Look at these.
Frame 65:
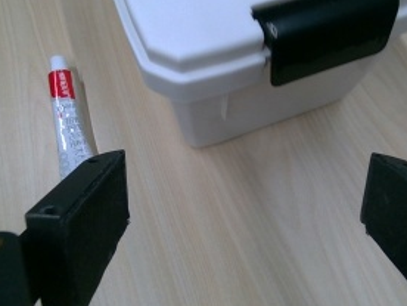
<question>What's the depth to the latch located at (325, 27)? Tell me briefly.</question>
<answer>Maybe 6 inches.</answer>
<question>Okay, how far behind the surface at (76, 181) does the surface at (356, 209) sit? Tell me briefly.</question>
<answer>7 inches.</answer>
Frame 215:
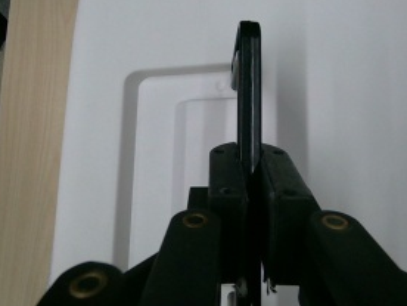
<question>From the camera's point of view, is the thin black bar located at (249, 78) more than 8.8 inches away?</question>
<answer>no</answer>
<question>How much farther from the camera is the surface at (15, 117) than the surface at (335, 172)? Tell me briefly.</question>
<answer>8 inches behind.</answer>
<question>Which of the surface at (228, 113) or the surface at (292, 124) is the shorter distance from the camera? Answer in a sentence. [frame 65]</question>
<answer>The surface at (228, 113) is closer.</answer>
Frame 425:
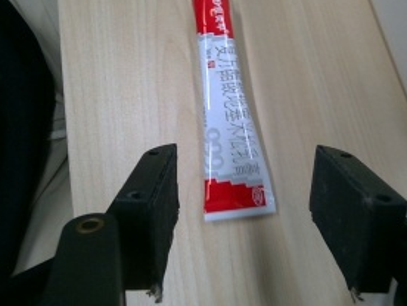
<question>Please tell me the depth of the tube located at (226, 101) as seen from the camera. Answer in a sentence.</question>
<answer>I'd estimate 6 inches.</answer>
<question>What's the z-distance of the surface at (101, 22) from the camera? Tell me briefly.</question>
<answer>Looks like 8 inches.</answer>
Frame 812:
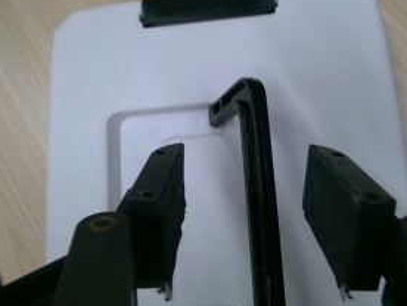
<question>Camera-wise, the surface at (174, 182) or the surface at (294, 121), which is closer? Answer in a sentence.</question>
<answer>It looks like the surface at (174, 182) is nearer.</answer>
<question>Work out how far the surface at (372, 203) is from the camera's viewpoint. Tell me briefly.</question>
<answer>Approximately 3 inches.</answer>
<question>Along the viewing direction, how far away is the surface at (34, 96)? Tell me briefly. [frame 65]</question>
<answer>12 inches.</answer>
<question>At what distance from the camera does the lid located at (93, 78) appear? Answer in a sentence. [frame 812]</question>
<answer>I'd say 7 inches.</answer>
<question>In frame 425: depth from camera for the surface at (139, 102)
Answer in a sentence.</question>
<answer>The camera is 7 inches from the surface at (139, 102).</answer>
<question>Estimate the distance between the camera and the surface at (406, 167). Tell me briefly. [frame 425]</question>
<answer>About 6 inches from the camera.</answer>
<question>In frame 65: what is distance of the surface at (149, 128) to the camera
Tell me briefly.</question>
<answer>Around 11 inches.</answer>
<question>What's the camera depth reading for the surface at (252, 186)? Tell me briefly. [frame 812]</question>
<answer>Depth: 4 inches.</answer>
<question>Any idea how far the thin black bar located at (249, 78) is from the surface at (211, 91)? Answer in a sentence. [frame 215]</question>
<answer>It comes to 2 inches.</answer>
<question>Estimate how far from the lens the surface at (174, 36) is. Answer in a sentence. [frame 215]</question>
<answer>It's 6 inches away.</answer>
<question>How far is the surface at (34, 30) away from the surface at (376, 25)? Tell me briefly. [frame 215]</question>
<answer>Looks like 13 inches.</answer>
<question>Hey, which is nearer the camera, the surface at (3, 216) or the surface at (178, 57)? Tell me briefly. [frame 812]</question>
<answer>The surface at (178, 57), by the look of it.</answer>
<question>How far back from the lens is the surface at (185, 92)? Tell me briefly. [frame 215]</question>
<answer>Maybe 6 inches.</answer>
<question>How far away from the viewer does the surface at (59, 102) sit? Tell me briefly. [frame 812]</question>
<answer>About 7 inches.</answer>
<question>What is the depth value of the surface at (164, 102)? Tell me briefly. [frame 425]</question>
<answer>Approximately 7 inches.</answer>
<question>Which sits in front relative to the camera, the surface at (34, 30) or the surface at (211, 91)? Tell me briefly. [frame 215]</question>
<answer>The surface at (211, 91), it seems.</answer>
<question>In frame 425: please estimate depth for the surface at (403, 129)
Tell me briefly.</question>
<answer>Roughly 6 inches.</answer>
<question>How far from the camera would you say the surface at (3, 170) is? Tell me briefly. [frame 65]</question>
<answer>Looks like 11 inches.</answer>
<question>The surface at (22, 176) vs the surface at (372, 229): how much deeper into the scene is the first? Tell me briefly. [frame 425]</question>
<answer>Close to 7 inches.</answer>
